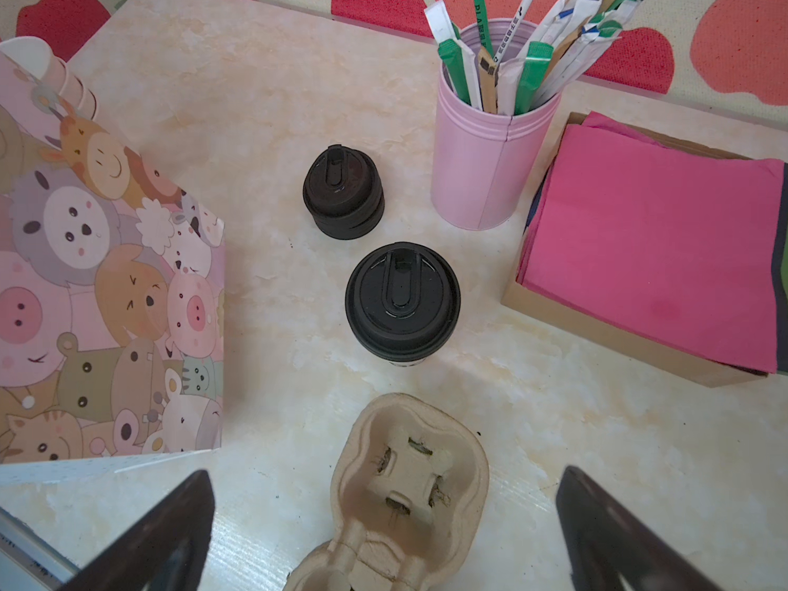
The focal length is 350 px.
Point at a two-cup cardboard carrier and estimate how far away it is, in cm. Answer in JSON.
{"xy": [413, 471], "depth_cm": 29.7}
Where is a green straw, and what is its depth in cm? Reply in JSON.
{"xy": [480, 17], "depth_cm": 29.8}
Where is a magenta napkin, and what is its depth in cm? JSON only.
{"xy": [656, 246], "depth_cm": 33.9}
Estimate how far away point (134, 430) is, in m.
0.22
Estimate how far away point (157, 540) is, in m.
0.08
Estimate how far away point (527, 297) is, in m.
0.34
